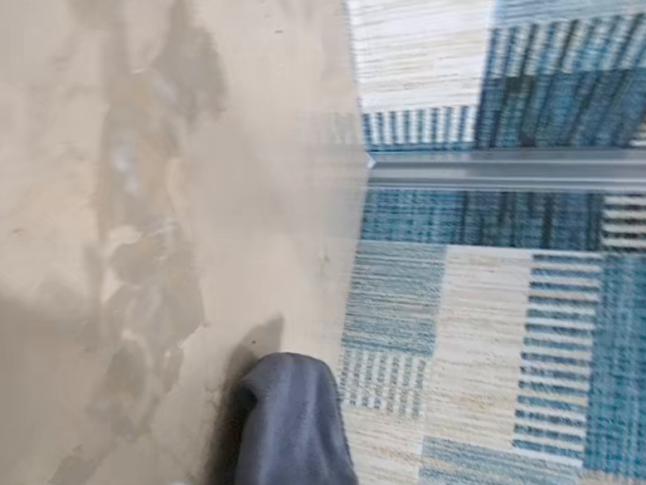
depth of the spot at pixel column 429, row 91 relative to the spot at pixel column 75, row 74, how much more
A. 53 cm B. 37 cm
-> A
closest to cam between the spot at pixel column 231, row 349 and the spot at pixel column 567, row 198?
A. the spot at pixel column 231, row 349 B. the spot at pixel column 567, row 198
-> A
Has the spot at pixel column 622, row 183 got more than 50 cm of space between it and the camera?
A. No B. Yes
-> B
Give the depth of the spot at pixel column 630, row 31 relative to the camera.
A. 19 cm B. 102 cm C. 58 cm D. 33 cm
-> C
